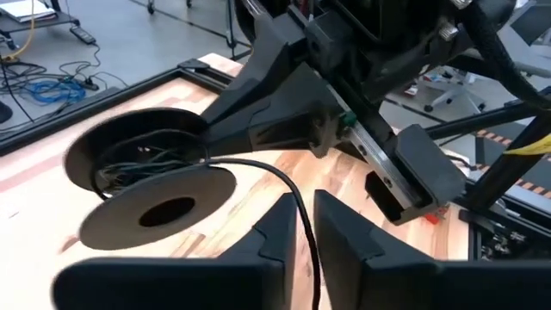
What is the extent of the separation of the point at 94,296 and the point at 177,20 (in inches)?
139.81

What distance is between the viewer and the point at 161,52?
8.007 feet

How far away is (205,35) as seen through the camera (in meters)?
2.863

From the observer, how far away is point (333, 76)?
0.139m

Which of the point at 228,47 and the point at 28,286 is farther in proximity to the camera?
the point at 228,47

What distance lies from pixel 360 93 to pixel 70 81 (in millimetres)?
2365

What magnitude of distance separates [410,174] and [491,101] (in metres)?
3.307

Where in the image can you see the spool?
[202,194]

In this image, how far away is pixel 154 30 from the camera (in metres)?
2.743

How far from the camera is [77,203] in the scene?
1.338 feet

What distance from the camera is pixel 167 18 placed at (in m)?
3.040

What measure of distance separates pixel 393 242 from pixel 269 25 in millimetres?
122

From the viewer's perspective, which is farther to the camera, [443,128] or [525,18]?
[525,18]

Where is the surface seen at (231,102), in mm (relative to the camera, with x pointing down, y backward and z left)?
(-29, -143, 24)

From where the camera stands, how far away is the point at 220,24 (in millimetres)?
3102

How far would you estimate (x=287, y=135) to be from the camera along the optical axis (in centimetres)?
14.9

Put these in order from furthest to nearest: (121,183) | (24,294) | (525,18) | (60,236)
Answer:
(525,18) > (60,236) > (24,294) > (121,183)

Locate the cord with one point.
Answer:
(284, 176)

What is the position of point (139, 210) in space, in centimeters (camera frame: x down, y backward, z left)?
(2.4, -12.6, 6.2)
